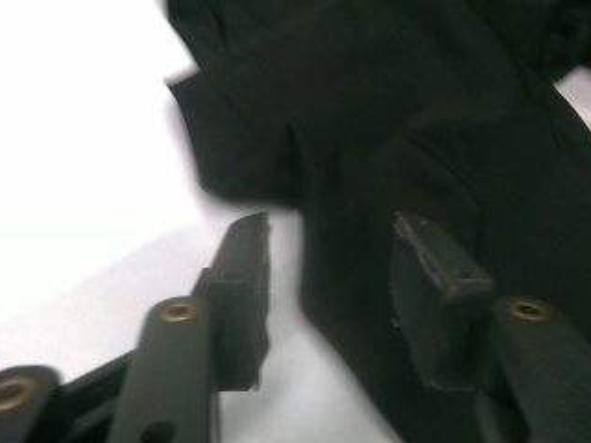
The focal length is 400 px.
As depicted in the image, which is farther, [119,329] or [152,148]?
[152,148]

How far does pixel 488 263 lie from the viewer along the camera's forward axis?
0.458 feet

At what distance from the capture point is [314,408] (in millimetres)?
113

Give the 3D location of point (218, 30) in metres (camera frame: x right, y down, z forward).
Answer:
(-0.034, -0.084, 0.176)

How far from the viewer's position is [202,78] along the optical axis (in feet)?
0.501

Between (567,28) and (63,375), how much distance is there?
0.841ft

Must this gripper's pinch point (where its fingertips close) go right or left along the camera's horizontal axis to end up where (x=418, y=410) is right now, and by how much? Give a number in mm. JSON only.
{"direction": "right", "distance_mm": 21}

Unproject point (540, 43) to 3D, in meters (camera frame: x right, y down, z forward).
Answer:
(0.119, -0.086, 0.194)

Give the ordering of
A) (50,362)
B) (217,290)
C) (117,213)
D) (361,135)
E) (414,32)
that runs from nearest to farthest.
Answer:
(217,290) → (50,362) → (117,213) → (361,135) → (414,32)

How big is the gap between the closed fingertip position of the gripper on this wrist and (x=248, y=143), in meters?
0.049

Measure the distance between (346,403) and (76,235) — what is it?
0.096 meters

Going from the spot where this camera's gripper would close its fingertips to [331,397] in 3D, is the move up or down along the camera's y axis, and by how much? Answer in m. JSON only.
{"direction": "down", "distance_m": 0.043}

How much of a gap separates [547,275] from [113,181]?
156 millimetres

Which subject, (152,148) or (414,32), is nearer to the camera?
(152,148)

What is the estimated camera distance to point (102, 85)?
15.2 cm

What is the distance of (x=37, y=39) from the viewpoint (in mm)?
156

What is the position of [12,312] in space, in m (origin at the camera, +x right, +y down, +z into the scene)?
(-0.078, 0.025, 0.109)

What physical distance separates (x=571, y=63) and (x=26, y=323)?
25.7 cm

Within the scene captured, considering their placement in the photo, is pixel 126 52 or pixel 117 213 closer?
pixel 117 213

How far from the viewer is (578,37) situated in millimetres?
198

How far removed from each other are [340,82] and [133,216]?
0.314 ft

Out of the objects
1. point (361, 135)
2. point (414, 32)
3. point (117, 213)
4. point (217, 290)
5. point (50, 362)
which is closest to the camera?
point (217, 290)

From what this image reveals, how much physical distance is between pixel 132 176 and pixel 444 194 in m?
0.112

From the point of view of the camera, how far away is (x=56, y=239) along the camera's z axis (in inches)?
4.77

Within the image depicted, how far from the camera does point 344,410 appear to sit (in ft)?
0.374

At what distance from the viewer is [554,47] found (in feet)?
0.643

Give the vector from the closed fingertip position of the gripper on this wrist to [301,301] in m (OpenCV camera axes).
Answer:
(-0.007, 0.016, 0.004)
